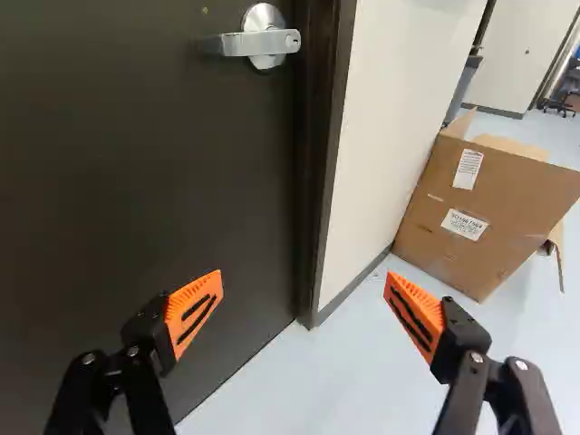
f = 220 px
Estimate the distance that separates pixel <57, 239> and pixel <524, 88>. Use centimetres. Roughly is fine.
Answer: 512
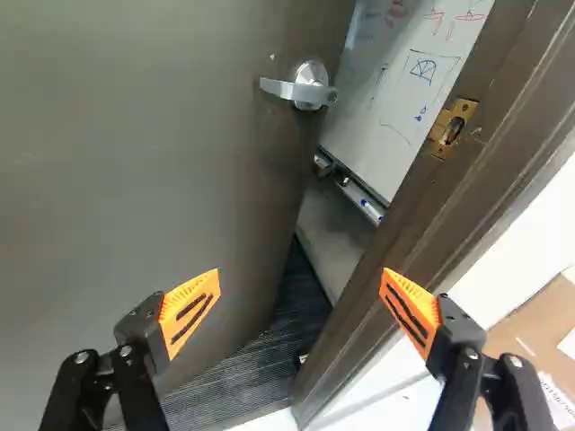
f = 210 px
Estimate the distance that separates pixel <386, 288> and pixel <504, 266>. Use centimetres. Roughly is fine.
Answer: 32
